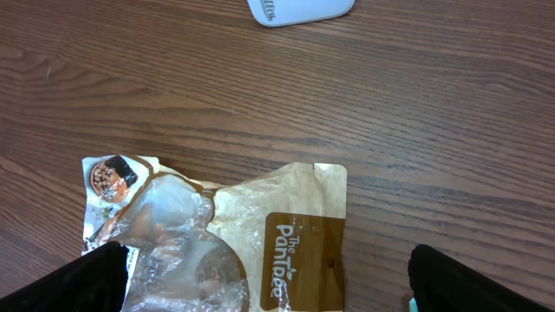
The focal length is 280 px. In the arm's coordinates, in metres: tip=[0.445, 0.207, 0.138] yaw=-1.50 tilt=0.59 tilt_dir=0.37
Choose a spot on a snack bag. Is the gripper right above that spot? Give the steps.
Snack bag: at (236, 245)
Where the gripper would land: (306, 222)
Gap right in the image ≈ -0.050 m
Gap up in the image ≈ -0.016 m
Image right, in the arm's axes = (cos(yaw), sin(yaw)) = (cos(-1.50), sin(-1.50)) = (0.071, -0.997)
Image up, in the arm's axes = (-sin(yaw), cos(yaw)) = (0.997, 0.071)
Move = gap right × image right + gap up × image up = -0.050 × (0.071, -0.997) + (-0.016) × (0.997, 0.071) = (-0.020, 0.049) m
New position = tip + move = (0.445, 0.207) + (-0.020, 0.049) = (0.425, 0.256) m
Length of the move = √((-0.020)² + 0.049²) = 0.053 m
Lined up (within 0.02 m)? 0.053 ≥ 0.02, so no
